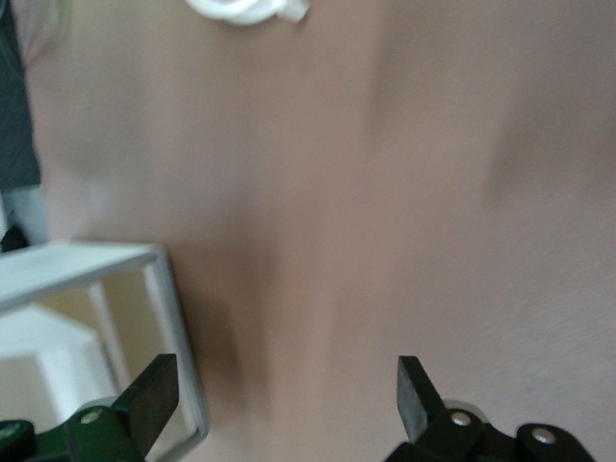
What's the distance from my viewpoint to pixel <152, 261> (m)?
The depth of pixel <152, 261> is 0.454 meters.
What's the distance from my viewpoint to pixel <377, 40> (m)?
The depth of pixel <377, 40> is 0.235 meters.
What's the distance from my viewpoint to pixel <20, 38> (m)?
The depth of pixel <20, 38> is 0.588 meters.
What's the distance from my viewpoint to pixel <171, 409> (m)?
The depth of pixel <171, 409> is 0.145 meters.
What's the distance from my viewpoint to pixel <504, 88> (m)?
The depth of pixel <504, 88> is 0.199 meters.
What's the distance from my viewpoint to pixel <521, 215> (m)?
The depth of pixel <521, 215> is 0.209 meters.
